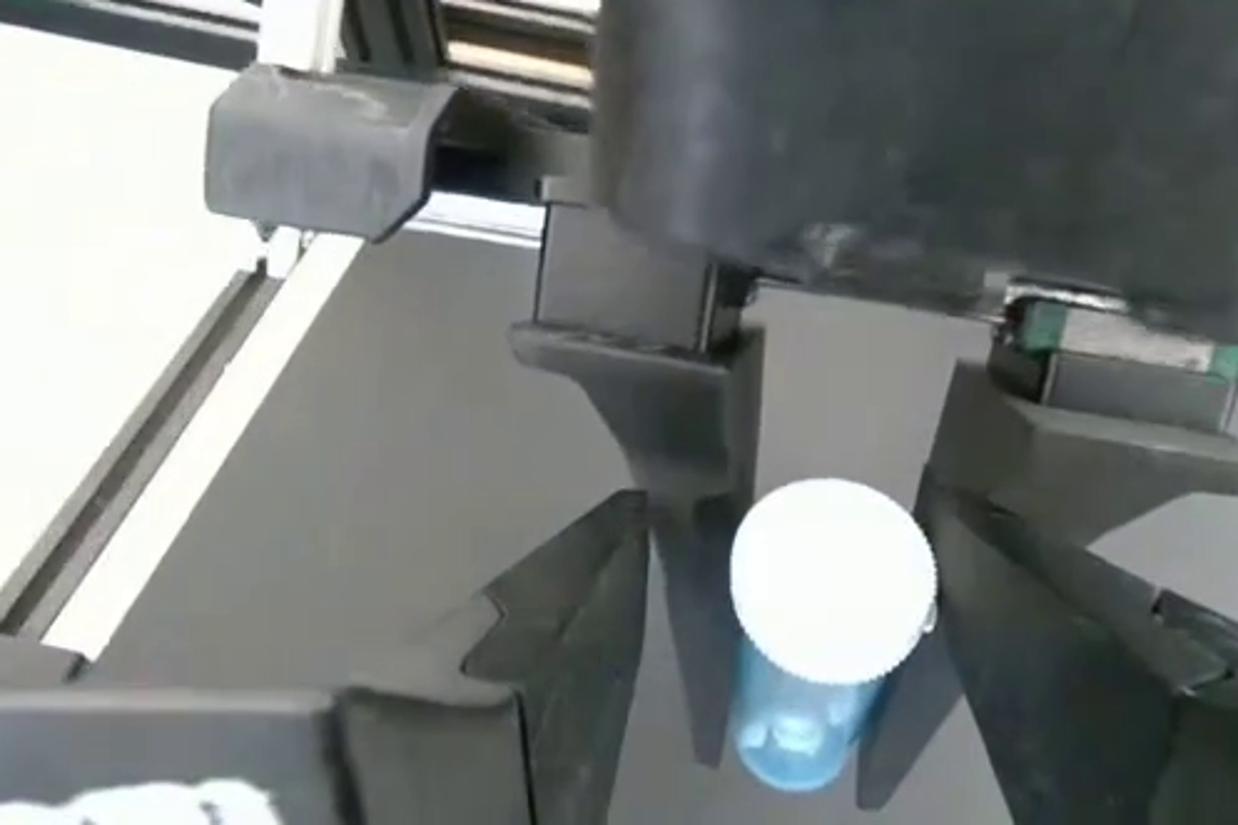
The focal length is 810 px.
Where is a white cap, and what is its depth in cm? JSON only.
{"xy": [833, 559], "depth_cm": 10.3}
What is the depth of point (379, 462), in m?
0.255
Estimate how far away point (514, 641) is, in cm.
6.4
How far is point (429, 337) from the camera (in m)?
0.282
